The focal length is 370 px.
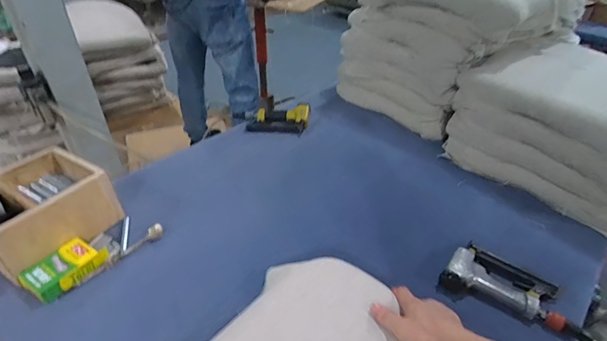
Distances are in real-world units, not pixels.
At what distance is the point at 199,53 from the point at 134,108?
1.182 m

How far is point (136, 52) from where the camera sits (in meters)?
2.325

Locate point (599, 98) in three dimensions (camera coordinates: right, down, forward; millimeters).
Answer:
(781, -189, 918)

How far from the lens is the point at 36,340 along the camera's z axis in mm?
639

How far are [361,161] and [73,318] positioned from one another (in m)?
0.725

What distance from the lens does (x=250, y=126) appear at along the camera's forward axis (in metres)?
1.180

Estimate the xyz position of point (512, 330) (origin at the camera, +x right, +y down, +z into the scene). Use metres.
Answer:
(0.378, 0.289, 0.649)

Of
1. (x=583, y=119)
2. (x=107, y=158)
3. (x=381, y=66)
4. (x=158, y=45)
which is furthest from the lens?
(x=158, y=45)

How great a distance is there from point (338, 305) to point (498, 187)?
595 millimetres

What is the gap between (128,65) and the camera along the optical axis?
2360mm

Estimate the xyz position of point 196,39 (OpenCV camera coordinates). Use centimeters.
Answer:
(-43.9, -54.1, 152.0)

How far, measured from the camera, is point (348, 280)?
2.090ft

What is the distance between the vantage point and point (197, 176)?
3.252ft

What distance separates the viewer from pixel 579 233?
2.668 ft

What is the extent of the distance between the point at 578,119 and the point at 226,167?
843 millimetres

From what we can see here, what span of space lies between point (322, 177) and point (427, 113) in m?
0.407

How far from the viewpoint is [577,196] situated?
82.4 cm

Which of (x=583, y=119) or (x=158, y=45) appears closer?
(x=583, y=119)

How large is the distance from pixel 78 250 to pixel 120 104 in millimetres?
1989

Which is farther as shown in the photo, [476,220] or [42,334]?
[476,220]

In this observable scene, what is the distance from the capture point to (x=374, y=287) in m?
0.625

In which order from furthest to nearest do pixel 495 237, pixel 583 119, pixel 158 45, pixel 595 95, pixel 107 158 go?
1. pixel 158 45
2. pixel 107 158
3. pixel 595 95
4. pixel 495 237
5. pixel 583 119

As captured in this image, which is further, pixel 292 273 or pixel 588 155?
pixel 588 155
